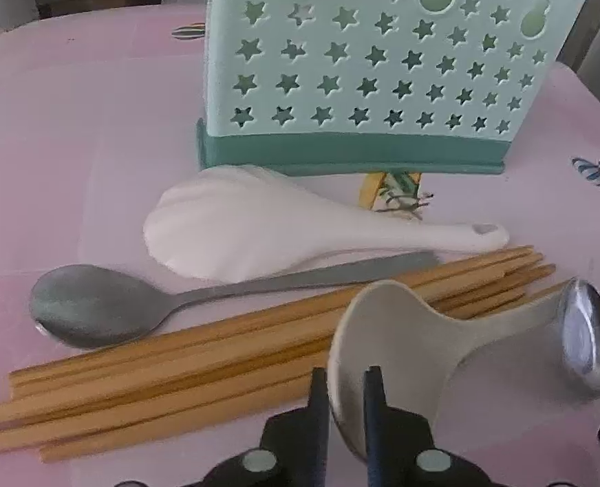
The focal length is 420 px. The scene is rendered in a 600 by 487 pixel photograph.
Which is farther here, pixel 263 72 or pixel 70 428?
pixel 263 72

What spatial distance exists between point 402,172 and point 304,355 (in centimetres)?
12.7

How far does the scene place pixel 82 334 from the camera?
0.404 feet

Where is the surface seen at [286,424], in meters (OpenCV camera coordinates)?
(-0.004, 0.040, 0.087)

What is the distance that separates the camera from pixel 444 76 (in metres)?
0.186

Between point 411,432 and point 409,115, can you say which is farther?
point 409,115

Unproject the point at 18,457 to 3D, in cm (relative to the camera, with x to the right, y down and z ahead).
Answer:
(-9.3, 6.4, 10.0)

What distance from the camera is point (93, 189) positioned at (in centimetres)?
18.3

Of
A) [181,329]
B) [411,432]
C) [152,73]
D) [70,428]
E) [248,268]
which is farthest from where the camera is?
[152,73]

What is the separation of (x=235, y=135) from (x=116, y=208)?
6.3 centimetres

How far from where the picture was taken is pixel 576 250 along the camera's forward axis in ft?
0.682

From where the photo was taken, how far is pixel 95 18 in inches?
13.20

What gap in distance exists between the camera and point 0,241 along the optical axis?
155 mm

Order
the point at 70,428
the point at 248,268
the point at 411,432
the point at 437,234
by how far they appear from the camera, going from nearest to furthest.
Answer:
the point at 411,432
the point at 70,428
the point at 248,268
the point at 437,234

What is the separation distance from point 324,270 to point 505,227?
0.362 ft

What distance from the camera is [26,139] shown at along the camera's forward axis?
0.664ft

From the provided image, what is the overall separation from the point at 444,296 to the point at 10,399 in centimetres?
16.7

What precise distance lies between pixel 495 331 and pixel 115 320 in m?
0.144

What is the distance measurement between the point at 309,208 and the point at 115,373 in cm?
10.4

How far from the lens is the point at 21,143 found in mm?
200

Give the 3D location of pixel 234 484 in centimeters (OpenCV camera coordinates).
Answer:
(-1.3, 4.3, 6.6)

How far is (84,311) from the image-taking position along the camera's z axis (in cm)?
12.7

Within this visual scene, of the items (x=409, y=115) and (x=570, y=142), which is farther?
(x=570, y=142)
